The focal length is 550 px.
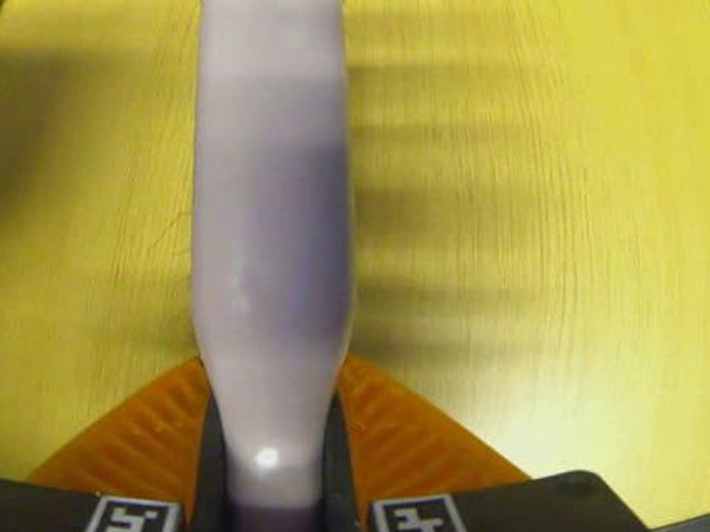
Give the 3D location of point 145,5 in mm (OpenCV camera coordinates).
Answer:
(-112, -159, 239)

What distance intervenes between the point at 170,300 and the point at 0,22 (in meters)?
0.24

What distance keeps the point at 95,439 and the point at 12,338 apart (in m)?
0.17

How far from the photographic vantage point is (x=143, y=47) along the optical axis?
9.32 inches

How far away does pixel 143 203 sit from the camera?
22.6 centimetres

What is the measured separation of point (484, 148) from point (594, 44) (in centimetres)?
8.7

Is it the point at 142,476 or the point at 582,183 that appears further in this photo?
the point at 582,183

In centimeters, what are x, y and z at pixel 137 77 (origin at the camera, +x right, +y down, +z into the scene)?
(-10.9, -10.6, 23.5)

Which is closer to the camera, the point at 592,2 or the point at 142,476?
the point at 142,476

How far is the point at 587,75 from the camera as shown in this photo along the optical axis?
0.22m

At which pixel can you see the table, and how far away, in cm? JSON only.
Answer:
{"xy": [576, 175], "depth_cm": 21.1}

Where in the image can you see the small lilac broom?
(271, 157)

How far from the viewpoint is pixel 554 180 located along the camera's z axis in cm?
21.2

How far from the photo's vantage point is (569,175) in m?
0.21

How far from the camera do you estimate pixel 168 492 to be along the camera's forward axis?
85 millimetres

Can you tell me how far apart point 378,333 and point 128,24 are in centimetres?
22.1

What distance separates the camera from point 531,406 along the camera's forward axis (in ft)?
0.66

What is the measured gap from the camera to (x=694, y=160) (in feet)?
0.68
